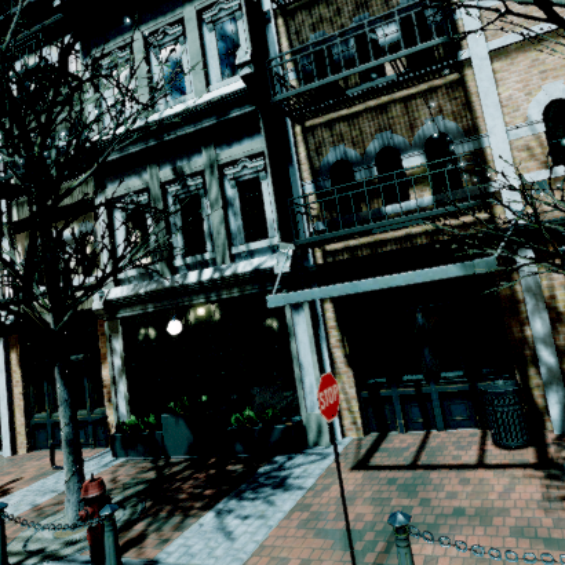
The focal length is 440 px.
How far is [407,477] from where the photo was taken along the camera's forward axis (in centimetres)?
664

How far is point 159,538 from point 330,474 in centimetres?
256

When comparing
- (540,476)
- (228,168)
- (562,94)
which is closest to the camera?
(540,476)

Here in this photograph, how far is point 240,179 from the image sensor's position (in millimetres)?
9630

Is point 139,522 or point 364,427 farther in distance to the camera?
point 364,427

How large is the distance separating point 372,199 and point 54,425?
33.4 feet

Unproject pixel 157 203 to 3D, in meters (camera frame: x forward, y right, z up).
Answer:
(10.51, -2.86, 1.91)

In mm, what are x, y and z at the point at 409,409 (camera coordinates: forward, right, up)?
(8447, 2449, -2362)

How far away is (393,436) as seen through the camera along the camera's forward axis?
8456mm

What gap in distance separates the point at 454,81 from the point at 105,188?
856cm

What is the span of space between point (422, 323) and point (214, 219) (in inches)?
193

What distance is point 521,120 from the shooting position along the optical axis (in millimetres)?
7041

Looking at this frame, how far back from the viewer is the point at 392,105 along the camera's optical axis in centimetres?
809

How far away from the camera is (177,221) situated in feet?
34.4

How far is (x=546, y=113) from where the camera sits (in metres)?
7.00

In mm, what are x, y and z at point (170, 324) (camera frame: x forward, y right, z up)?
(10073, -2382, -841)

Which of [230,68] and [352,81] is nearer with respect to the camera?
[352,81]

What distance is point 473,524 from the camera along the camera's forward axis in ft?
16.8

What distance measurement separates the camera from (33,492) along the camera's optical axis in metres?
9.45

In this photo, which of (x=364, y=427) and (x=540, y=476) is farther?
(x=364, y=427)

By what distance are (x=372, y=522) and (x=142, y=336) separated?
7.16 metres

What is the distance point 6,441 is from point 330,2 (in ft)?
44.6

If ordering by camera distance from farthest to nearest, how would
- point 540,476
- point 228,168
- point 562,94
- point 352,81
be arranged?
point 228,168 > point 352,81 > point 562,94 > point 540,476
